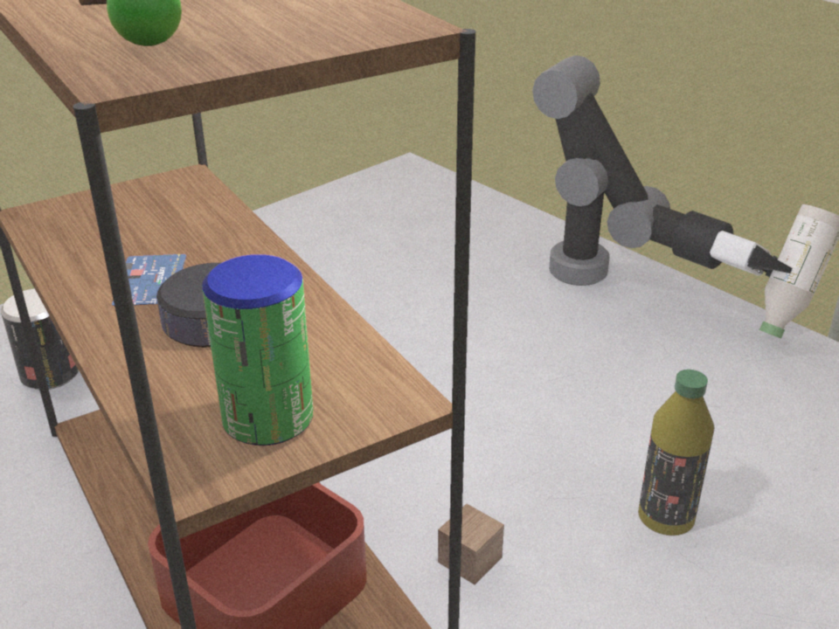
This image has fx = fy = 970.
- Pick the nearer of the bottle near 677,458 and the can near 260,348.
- the can
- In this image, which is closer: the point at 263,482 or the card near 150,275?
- the point at 263,482
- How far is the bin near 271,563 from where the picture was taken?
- 96.0 cm
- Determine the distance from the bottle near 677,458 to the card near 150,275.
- 53.3 cm
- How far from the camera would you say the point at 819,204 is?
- 307.3 cm
